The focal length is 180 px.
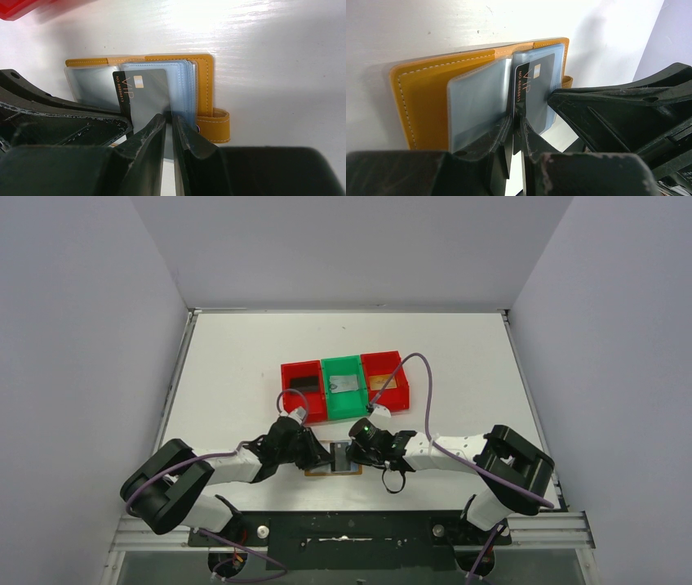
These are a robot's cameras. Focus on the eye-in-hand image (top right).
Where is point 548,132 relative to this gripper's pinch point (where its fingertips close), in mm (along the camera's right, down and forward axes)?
(42, 27, 88)

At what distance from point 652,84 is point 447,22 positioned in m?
0.169

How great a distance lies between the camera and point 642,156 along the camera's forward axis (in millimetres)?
140

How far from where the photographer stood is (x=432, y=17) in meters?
0.083

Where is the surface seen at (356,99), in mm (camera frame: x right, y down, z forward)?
(-69, 0, 73)

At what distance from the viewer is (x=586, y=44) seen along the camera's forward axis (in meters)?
0.222

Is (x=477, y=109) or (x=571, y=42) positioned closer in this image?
(x=477, y=109)

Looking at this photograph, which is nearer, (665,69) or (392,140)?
(392,140)

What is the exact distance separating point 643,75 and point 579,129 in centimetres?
59.9

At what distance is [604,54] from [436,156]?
0.306 meters

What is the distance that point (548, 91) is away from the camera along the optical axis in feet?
0.559

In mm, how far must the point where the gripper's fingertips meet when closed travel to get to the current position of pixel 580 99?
58

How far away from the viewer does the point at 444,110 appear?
10.0cm

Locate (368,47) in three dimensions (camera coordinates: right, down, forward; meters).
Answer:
(-0.061, -0.021, 0.070)

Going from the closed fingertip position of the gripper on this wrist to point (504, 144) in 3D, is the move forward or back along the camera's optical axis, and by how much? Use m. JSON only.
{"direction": "back", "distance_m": 0.056}

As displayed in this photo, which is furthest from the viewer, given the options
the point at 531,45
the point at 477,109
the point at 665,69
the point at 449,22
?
the point at 665,69

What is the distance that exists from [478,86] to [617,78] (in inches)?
15.95

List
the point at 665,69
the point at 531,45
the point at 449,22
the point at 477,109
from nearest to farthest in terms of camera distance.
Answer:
the point at 449,22
the point at 477,109
the point at 531,45
the point at 665,69

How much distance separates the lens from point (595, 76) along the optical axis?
296mm

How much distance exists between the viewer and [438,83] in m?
0.092

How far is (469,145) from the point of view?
0.273 ft

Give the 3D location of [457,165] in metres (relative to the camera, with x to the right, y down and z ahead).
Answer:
(-0.014, 0.014, 0.037)

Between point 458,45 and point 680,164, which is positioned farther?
point 680,164

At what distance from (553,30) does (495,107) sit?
8.9cm

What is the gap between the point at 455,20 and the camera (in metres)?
0.092

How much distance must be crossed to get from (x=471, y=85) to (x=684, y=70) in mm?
174

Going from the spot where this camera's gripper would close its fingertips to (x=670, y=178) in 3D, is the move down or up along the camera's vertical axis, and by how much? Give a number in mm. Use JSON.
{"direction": "down", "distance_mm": 51}
